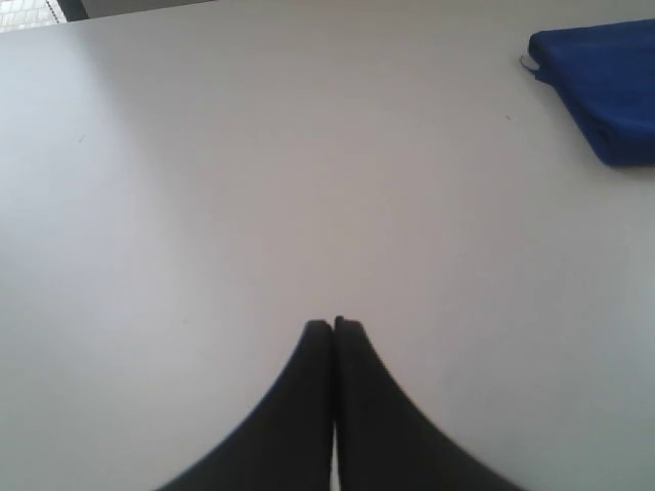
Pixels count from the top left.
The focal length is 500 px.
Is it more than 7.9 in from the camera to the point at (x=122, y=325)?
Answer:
yes
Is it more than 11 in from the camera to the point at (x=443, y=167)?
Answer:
yes
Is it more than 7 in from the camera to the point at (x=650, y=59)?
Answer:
yes
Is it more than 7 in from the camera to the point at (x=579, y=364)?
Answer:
yes
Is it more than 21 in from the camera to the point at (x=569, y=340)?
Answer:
no
